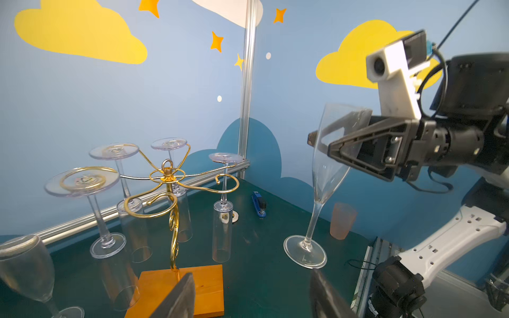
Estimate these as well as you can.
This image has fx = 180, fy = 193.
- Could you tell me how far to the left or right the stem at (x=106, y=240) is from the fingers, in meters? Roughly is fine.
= left: 0.21
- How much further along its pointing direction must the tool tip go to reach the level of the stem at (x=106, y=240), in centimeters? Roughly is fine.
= 14
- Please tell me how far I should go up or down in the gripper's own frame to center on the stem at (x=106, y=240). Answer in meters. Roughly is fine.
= down: 0.11
